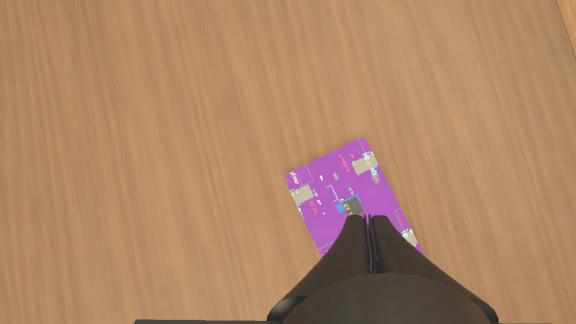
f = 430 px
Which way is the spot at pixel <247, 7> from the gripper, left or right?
The lateral correction needed for the spot at pixel <247, 7> is to the left.
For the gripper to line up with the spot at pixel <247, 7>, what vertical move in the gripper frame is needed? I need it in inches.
The gripper-frame vertical offset from the gripper line to the spot at pixel <247, 7> comes out to 2.5 inches up.
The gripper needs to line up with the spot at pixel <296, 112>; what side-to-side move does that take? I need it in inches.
Seen from the wrist camera, the spot at pixel <296, 112> is offset from the fingertips by 1.3 inches to the left.
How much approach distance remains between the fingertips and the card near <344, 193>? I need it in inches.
Depth-wise, along the approach, the card near <344, 193> lies in front of the fingers by 3.5 inches.
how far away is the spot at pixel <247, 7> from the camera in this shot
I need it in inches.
The camera's distance to the spot at pixel <247, 7> comes out to 10.7 inches.
